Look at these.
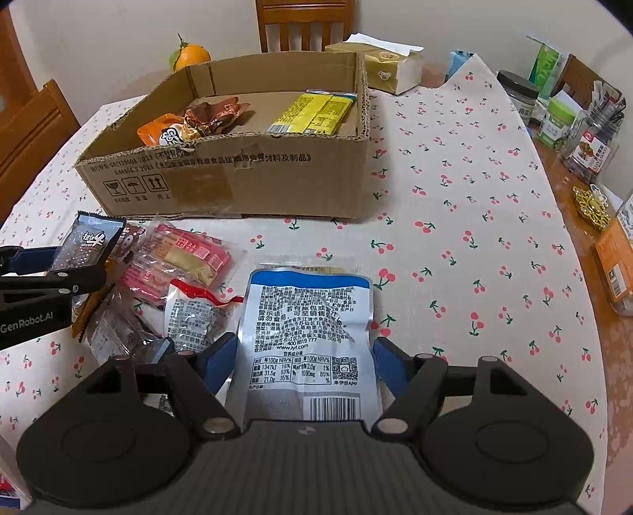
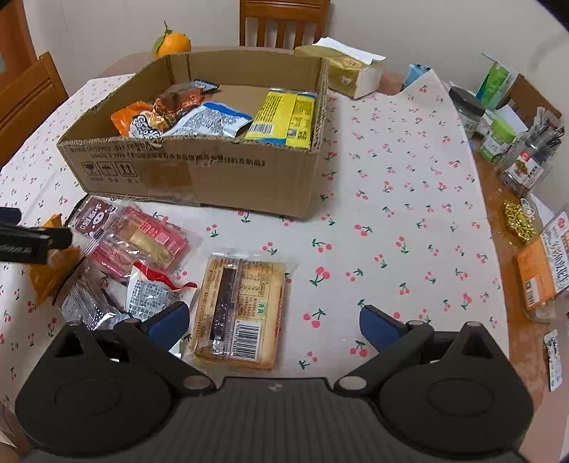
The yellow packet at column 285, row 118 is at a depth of 0.27 metres.
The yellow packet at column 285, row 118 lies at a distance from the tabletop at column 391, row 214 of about 0.15 metres.
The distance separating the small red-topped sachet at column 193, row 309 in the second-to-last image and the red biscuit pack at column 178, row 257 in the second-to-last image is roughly 0.05 metres.
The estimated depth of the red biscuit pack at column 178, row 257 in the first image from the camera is 0.20 metres.
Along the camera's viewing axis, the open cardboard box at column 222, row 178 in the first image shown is 0.20 metres out.
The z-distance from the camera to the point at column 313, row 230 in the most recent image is 0.23 metres.
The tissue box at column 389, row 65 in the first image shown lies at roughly 0.33 metres from the camera.
